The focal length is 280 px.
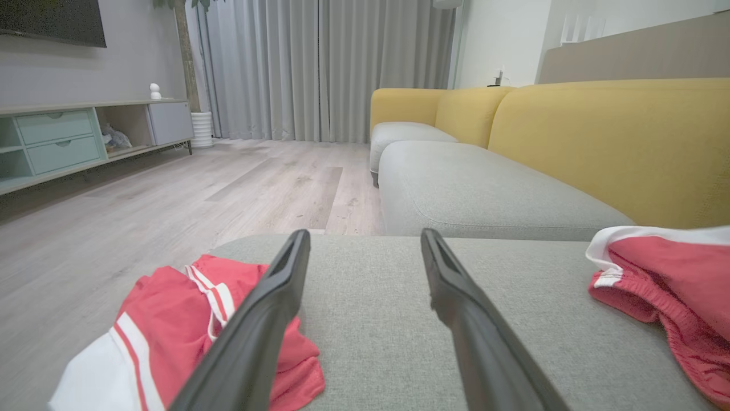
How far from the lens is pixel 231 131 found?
3.60m

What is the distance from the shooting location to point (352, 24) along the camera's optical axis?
10.484 feet

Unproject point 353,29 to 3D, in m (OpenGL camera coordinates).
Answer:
(-0.135, 2.203, -3.218)

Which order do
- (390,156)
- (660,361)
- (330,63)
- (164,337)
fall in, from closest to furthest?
1. (164,337)
2. (660,361)
3. (390,156)
4. (330,63)

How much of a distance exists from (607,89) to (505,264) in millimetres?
868

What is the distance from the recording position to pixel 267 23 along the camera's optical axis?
10.386ft

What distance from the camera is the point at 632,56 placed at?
1.03m

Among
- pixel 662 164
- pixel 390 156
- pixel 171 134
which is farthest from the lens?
pixel 171 134

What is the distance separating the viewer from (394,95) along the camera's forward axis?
281.4 centimetres

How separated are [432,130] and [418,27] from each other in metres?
1.91

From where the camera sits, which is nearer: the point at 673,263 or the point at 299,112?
the point at 673,263

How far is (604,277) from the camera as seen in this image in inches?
10.99

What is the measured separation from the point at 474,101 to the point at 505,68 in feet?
1.74

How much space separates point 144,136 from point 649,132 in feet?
9.38

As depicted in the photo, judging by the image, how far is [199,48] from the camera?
3.22 meters

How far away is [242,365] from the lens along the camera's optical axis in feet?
0.19

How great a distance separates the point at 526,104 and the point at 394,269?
1.26 m

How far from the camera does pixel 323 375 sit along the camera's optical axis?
0.710 feet

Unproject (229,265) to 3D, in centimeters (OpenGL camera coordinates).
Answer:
(-15.0, -5.3, -30.6)

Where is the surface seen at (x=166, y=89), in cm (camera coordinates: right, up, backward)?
(-196.3, 126.7, -268.2)

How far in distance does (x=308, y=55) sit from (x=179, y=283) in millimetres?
3675

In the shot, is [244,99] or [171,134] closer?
[171,134]

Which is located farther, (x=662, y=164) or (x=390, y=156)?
(x=390, y=156)
